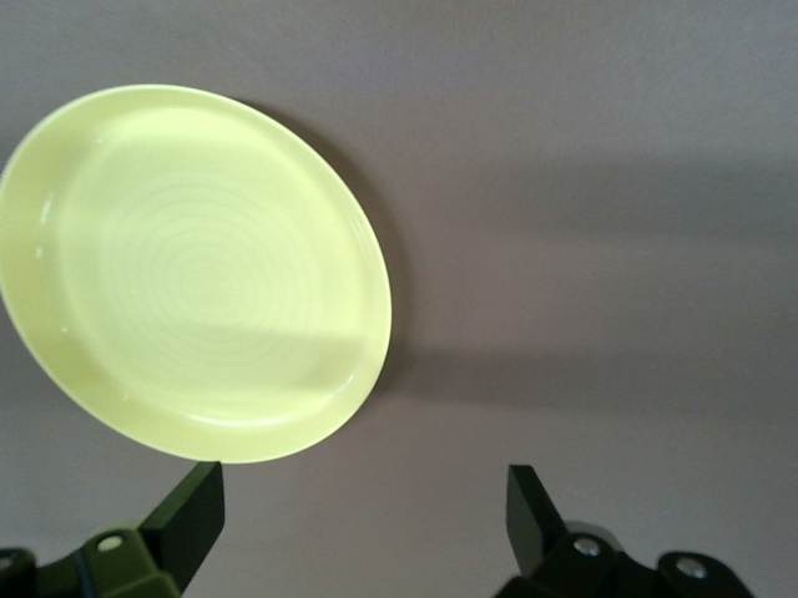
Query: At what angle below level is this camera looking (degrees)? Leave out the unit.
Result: 67
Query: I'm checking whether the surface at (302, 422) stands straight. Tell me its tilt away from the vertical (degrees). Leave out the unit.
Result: 70
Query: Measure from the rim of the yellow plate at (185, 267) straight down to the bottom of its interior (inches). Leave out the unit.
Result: 0.6
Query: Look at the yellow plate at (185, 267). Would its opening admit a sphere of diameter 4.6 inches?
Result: Yep.
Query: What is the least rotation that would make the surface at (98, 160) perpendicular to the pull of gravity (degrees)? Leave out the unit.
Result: 8
